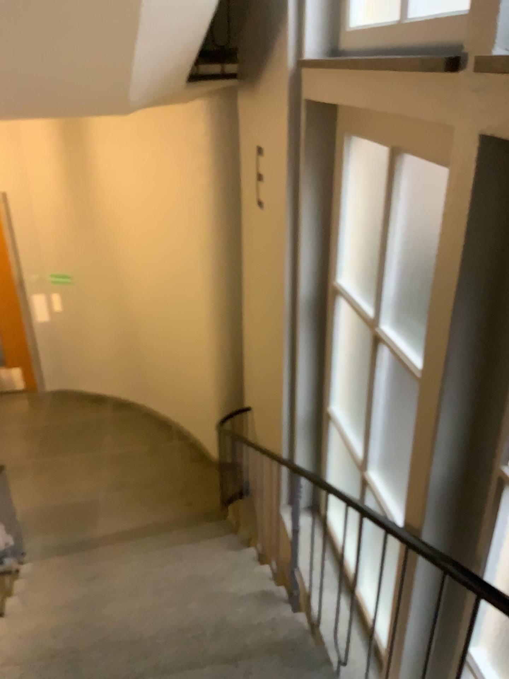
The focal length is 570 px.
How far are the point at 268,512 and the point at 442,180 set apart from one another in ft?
7.40

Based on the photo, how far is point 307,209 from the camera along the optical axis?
3178mm

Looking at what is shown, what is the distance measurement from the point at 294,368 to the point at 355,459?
662mm

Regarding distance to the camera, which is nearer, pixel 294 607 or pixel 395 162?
pixel 395 162

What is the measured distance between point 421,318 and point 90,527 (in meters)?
3.50

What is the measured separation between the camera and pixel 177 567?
378 centimetres

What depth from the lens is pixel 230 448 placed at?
4.84 meters

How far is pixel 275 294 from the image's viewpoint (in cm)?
397

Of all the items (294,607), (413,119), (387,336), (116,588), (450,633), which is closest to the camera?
(450,633)

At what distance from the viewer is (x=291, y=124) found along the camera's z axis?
9.91 feet

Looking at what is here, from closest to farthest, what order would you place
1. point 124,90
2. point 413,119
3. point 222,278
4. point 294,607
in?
1. point 413,119
2. point 294,607
3. point 124,90
4. point 222,278

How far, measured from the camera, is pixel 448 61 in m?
1.50

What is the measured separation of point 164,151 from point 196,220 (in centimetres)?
66

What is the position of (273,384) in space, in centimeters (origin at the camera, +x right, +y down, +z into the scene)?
(15, 39, 430)

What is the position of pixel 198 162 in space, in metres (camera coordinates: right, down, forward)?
(-0.44, -1.38, 4.66)

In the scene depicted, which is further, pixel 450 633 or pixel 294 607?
pixel 294 607

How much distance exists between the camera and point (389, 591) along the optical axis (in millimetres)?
2164

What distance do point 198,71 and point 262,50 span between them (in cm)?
66

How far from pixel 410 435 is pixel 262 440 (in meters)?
2.41

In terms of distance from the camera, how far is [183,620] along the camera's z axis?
3037 mm

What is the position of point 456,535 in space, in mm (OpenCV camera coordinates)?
(713, 717, 2020)

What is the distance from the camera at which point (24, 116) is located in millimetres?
3373
